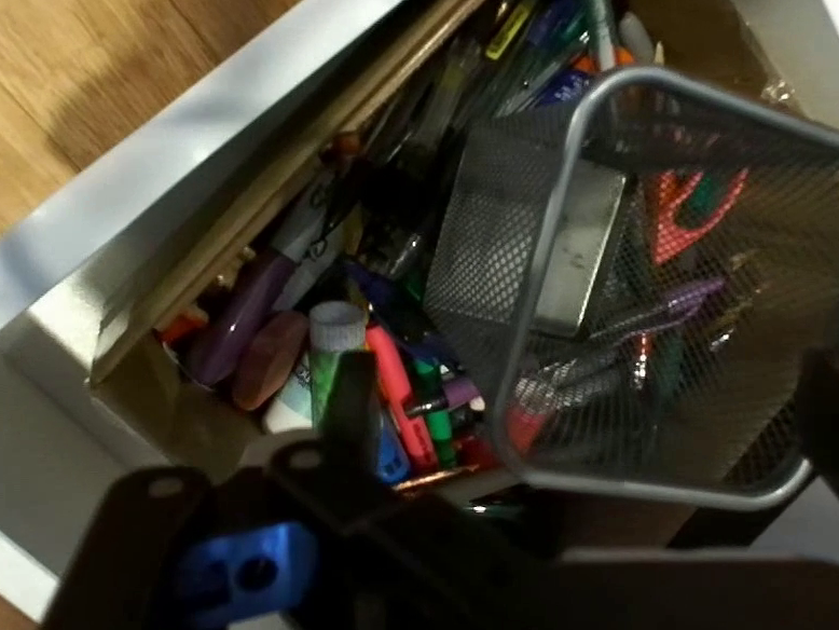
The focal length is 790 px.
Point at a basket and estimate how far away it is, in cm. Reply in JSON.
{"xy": [666, 232], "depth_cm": 32.9}
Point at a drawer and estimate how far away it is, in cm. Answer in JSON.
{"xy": [0, 401], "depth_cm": 27.3}
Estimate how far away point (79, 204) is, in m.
0.193
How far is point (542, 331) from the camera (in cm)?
30.4
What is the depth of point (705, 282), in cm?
32.7
